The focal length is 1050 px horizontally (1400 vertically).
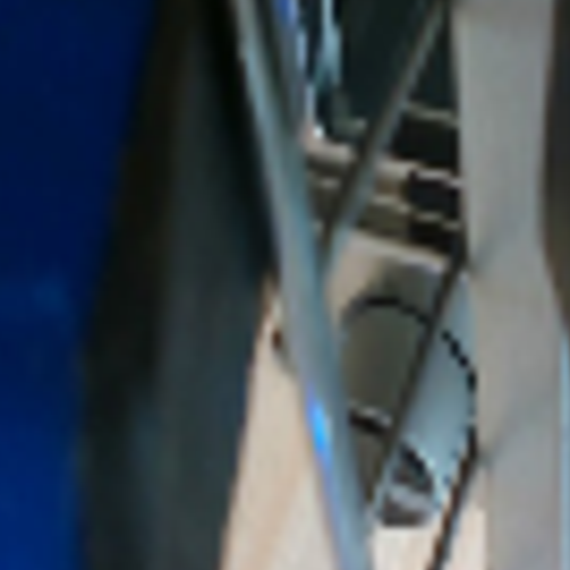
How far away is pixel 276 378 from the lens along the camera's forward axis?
31.2cm

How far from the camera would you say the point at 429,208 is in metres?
0.22

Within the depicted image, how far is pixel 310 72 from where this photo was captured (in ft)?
0.73

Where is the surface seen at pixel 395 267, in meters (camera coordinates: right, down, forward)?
(0.025, -0.003, 0.233)

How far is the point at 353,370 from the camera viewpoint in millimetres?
239

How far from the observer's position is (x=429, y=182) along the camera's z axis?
0.727ft

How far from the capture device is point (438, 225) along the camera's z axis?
221 mm

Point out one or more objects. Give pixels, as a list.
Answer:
- thin handle bar [293,310]

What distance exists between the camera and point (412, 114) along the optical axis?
224 mm

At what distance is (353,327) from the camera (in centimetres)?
24.0
